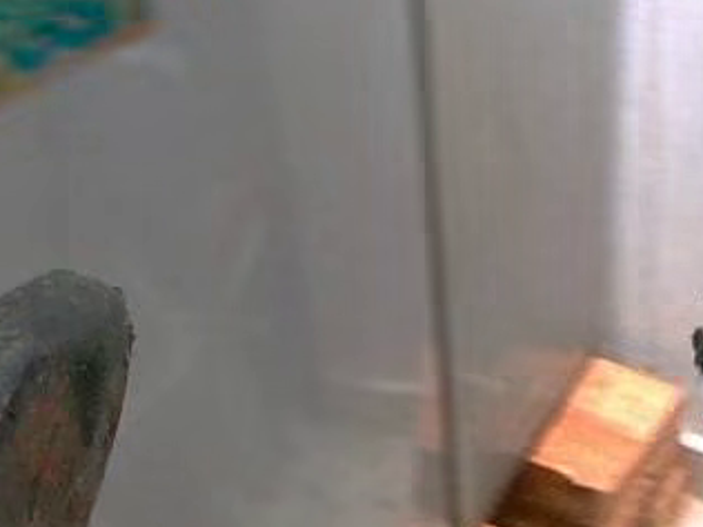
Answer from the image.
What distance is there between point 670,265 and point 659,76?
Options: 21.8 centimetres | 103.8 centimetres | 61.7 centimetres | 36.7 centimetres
21.8 centimetres
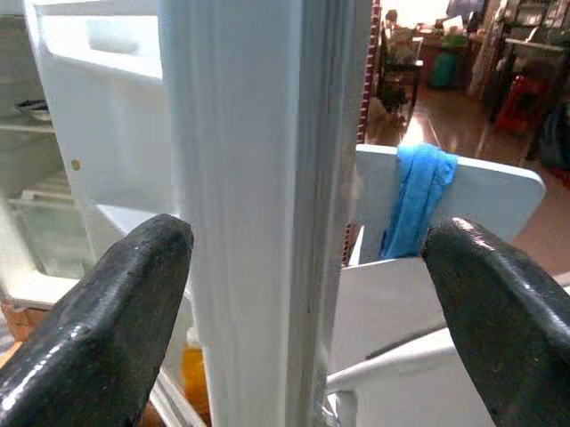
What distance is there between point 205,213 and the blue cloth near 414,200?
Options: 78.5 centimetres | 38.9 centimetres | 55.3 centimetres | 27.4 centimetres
55.3 centimetres
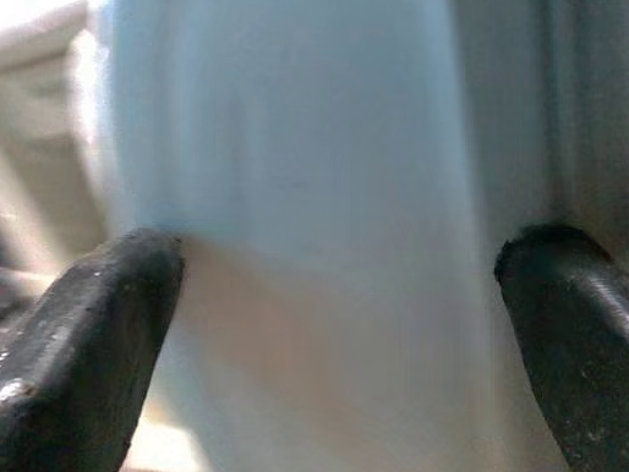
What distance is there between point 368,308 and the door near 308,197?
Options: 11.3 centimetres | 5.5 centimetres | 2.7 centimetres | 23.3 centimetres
2.7 centimetres
